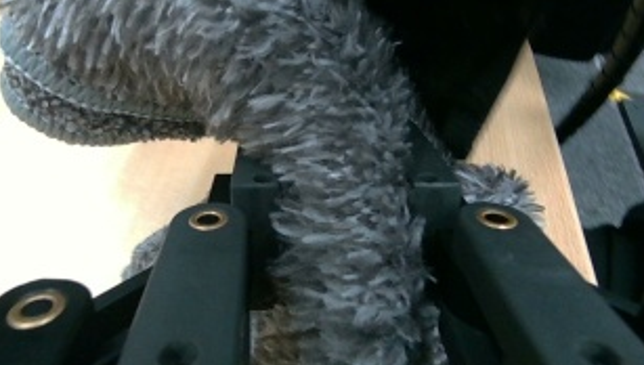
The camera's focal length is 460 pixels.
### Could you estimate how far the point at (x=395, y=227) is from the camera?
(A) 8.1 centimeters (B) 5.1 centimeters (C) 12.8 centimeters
A

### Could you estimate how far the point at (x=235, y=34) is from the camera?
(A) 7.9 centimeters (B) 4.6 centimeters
A

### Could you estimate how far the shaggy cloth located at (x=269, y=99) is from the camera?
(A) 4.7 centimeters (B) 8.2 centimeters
B

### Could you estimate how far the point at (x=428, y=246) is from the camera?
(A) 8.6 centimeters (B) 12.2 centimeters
A

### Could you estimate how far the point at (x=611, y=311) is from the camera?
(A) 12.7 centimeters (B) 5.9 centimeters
B

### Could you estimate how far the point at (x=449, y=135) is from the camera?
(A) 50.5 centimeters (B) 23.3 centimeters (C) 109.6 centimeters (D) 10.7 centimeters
D

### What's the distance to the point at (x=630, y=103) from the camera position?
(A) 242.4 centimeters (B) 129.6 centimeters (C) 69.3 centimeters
B

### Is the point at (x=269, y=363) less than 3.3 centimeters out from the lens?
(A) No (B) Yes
A

